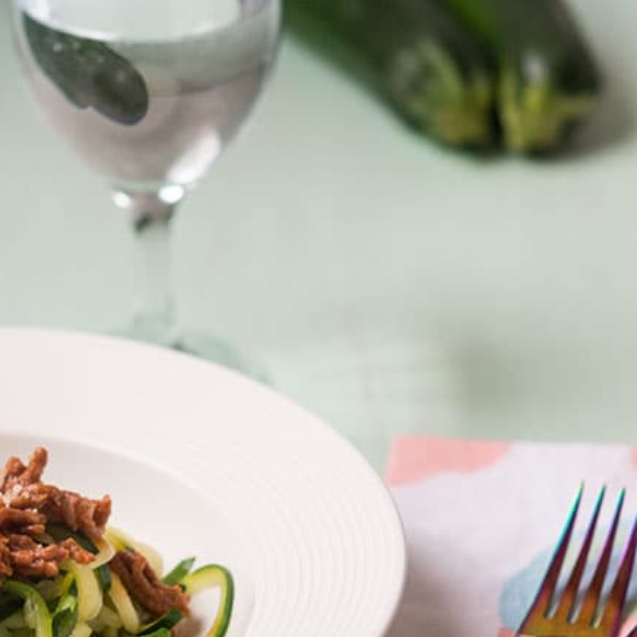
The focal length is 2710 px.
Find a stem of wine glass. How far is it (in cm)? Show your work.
Location: (152, 268)
Edge pixels: (146, 193), (157, 344)
Size in the image = √((157 - 146)² + (344 - 193)²) = 151 px
Physical size ≈ 5.0 cm
Distance = focal length × physical size / size in the image = 2710 × 5.0 / 151 = 89.7 cm
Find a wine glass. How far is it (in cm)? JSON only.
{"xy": [149, 57], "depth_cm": 81.6}
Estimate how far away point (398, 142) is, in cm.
107.1
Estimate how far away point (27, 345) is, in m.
0.785
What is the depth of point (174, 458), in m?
0.752
